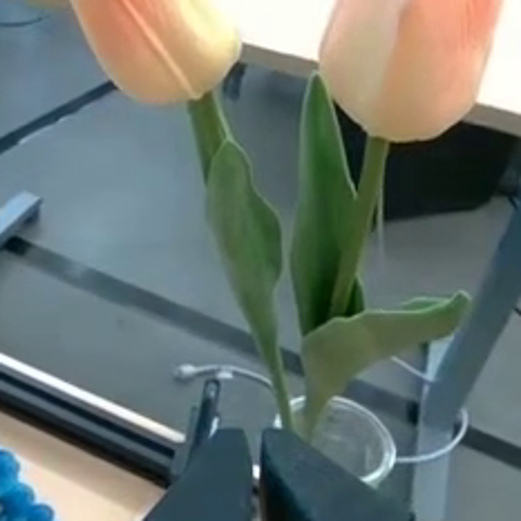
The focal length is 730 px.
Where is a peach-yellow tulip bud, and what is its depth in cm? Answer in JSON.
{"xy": [405, 48], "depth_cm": 12.2}
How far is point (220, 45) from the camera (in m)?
0.150
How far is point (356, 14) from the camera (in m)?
0.127
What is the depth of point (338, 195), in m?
0.181
